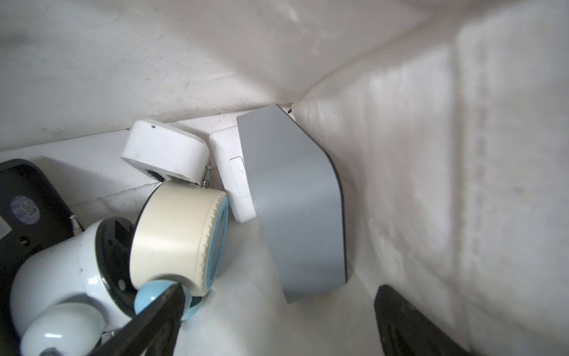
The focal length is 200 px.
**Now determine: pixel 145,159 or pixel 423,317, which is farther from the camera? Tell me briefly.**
The farther one is pixel 145,159.

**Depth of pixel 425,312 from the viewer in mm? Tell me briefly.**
118 millimetres.

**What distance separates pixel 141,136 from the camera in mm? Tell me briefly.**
Maybe 141 millimetres.

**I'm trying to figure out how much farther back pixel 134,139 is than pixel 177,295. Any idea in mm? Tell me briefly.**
Depth difference is 50 millimetres.

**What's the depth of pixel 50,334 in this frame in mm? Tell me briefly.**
I'd say 99 millimetres.

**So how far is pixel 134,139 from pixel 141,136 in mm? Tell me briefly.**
Around 5 millimetres, point to point.

